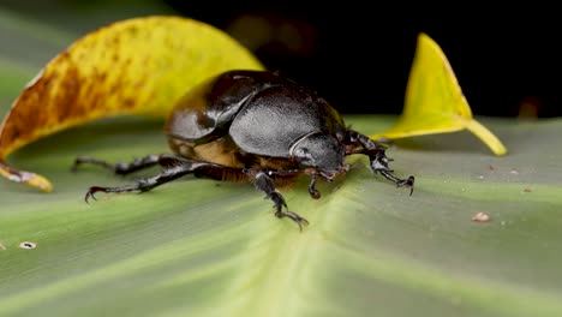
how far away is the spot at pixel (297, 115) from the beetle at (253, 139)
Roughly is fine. 9 millimeters
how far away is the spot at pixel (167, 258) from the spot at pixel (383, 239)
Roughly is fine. 35 millimeters
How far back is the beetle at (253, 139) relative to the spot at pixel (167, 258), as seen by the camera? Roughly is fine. 35 millimeters
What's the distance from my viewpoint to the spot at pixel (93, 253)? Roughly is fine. 207 millimeters
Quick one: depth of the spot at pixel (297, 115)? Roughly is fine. 231 millimeters
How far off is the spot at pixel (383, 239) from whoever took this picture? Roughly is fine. 194 millimeters
